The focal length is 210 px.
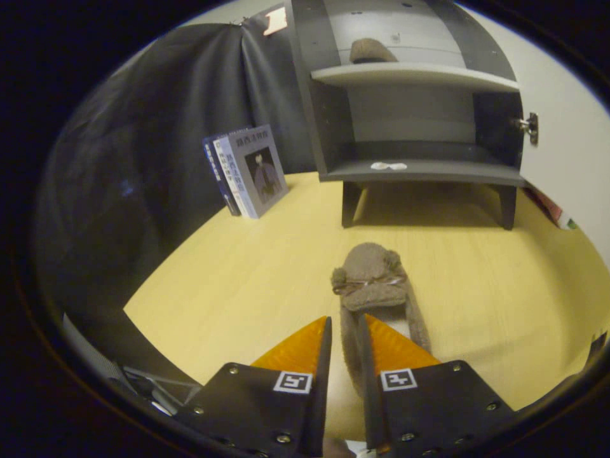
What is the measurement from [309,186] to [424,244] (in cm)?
42.7

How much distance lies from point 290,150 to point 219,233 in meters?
0.48

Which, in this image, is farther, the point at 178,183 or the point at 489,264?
the point at 178,183

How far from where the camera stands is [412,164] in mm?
292

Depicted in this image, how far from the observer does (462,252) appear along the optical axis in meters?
0.24

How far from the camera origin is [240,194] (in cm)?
51.7

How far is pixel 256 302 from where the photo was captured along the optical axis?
285 millimetres

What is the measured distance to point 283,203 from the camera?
56.8 cm

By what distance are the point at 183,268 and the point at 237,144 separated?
345 millimetres

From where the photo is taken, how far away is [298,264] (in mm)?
335

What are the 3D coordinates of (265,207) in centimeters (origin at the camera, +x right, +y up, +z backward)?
(-10.7, 6.8, -55.5)

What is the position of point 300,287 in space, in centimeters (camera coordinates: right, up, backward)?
(-0.9, -9.6, -28.9)

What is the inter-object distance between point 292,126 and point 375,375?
83.6cm

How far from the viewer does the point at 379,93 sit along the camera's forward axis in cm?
40.0

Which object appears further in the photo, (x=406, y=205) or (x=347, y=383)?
(x=406, y=205)

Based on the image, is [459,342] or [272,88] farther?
[272,88]

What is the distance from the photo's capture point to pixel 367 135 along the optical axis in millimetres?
494
